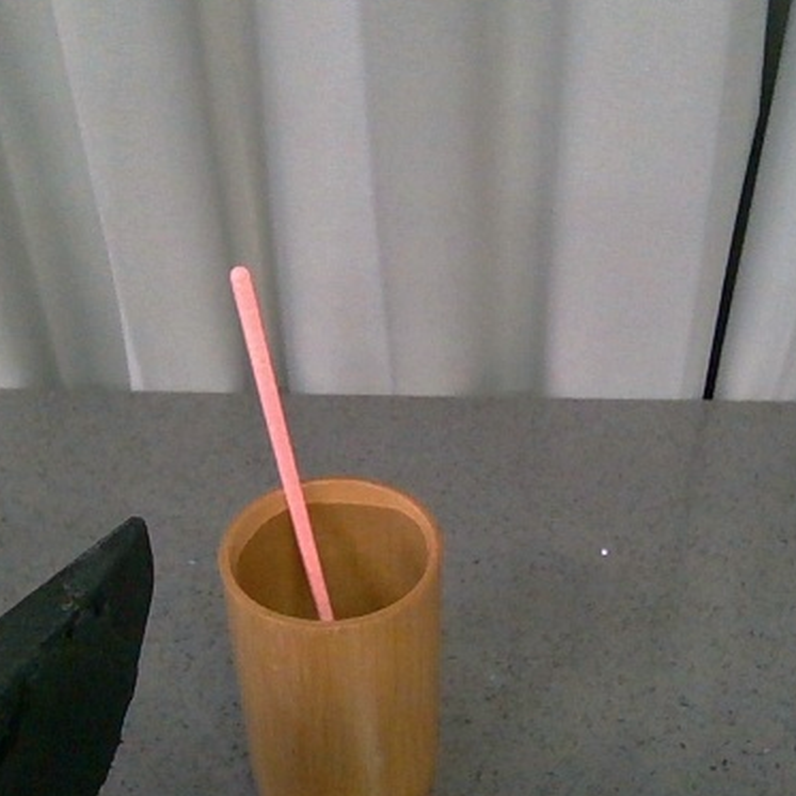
**Question:** What is the distance between the camera and the holder located at (333, 683)?
**Answer:** 287 mm

**Question:** The holder located at (333, 683) — how much sideways and how much up or down to line up?
**Answer:** left: 36 mm; down: 171 mm

**Question:** Does the TCP fall short of the chopstick located at (278, 430) after 410 mm along its heading?
**Answer:** no

**Question:** If you want to line up with the chopstick located at (278, 430), is it a left or a right move?
**Answer:** left

